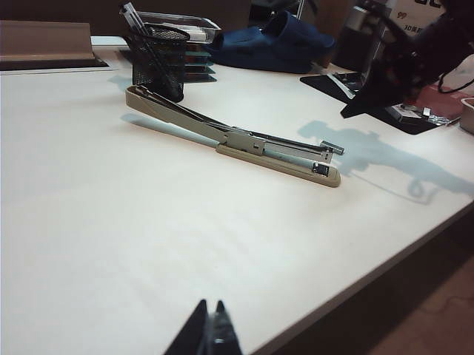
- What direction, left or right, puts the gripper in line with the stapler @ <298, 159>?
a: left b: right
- b: right
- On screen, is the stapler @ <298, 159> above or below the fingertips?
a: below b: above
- b: above
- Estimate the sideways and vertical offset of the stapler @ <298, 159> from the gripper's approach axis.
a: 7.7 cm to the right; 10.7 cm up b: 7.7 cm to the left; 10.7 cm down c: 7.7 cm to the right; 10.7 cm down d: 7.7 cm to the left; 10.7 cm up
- c: 7.7 cm to the right; 10.7 cm down
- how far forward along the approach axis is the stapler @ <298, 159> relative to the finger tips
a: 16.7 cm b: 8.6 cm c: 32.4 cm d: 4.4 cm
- c: 32.4 cm
